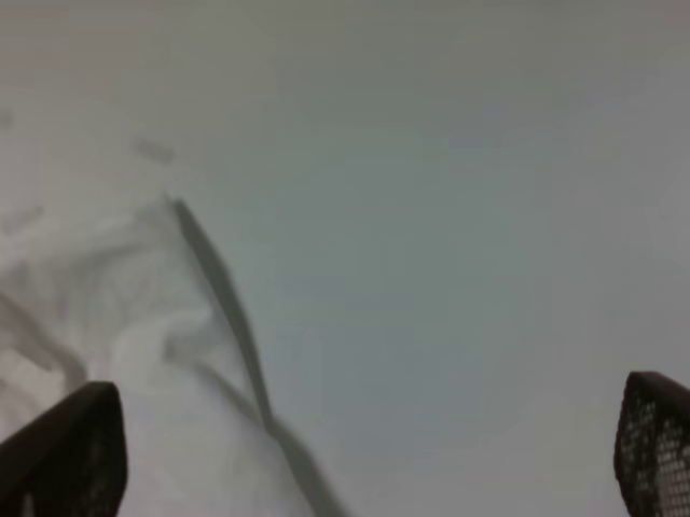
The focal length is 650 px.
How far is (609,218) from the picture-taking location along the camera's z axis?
1.399ft

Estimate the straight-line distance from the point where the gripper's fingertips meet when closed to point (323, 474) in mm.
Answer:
269

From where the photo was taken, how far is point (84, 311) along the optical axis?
416mm

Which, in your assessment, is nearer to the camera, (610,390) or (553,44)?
(610,390)

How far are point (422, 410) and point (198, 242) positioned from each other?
0.18 metres

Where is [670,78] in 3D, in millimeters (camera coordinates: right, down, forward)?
(233, -131, 466)

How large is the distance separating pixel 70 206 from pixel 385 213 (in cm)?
21.4

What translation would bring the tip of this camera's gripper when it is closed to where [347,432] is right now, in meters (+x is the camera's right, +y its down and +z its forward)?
(-0.001, 0.069, 0.261)

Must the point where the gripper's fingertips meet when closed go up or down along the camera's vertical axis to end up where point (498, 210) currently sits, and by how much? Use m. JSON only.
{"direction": "up", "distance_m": 0.065}

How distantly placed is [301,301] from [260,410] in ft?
0.24

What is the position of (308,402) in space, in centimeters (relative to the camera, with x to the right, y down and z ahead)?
(-2.0, 8.4, 38.8)

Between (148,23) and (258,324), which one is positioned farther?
(148,23)

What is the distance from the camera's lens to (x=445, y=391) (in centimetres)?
38.7

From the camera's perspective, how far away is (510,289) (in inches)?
16.16

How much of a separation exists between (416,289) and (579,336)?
0.333 feet

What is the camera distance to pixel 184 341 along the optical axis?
0.41 meters

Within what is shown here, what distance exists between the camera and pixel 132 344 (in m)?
0.41

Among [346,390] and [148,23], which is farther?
[148,23]

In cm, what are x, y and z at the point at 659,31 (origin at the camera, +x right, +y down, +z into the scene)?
(23.3, -16.9, 48.1)

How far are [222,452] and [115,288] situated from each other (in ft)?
0.42

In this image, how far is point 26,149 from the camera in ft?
1.53

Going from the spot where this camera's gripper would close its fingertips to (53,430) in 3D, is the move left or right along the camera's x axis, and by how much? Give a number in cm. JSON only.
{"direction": "left", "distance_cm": 4.8}

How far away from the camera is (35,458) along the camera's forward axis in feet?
0.30

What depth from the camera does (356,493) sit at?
1.205ft

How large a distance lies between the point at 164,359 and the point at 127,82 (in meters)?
0.21
